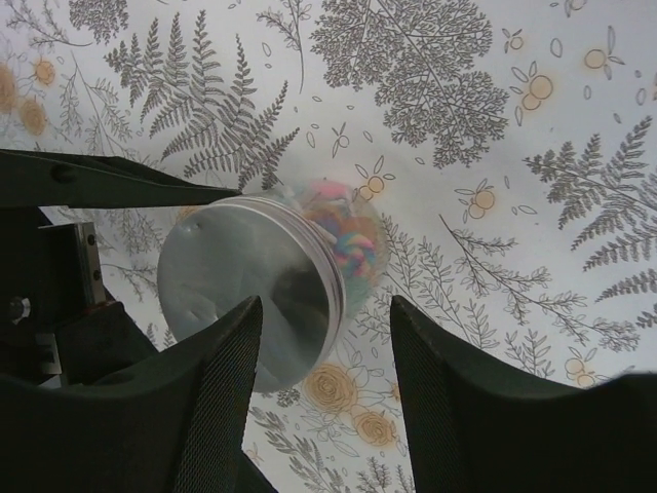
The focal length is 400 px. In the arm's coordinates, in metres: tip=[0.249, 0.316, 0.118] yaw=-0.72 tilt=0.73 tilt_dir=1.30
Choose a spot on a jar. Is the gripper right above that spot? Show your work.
Jar: pixel (304, 247)
Where the gripper would land: (328, 299)
Gap right in the image: about -0.011 m
Gap up in the image: about 0.020 m
Image right, in the arm's axes = (cos(yaw), sin(yaw)) = (cos(-0.72), sin(-0.72)) = (0.752, -0.659)
Image up, in the arm's axes = (-sin(yaw), cos(yaw)) = (0.659, 0.752)
Move = gap right * image right + gap up * image up = -0.011 * (0.752, -0.659) + 0.020 * (0.659, 0.752) = (0.005, 0.022) m
Goal = tip + move = (0.249, 0.316) + (0.005, 0.022) = (0.254, 0.338) m
Distance to move = sqrt(0.005^2 + 0.022^2) = 0.023 m
Lined up (within 0.02 m)? 0.023 >= 0.02, so no
